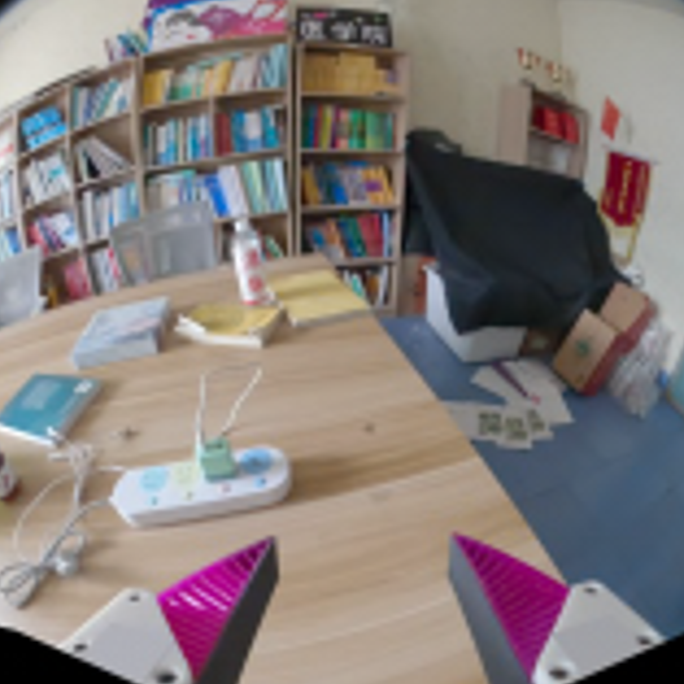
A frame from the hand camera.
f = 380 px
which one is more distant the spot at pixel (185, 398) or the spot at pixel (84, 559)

the spot at pixel (185, 398)

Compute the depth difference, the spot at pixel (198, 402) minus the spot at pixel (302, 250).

-1565 millimeters

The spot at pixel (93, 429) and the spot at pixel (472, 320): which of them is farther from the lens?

the spot at pixel (472, 320)

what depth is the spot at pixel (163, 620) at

74 millimeters

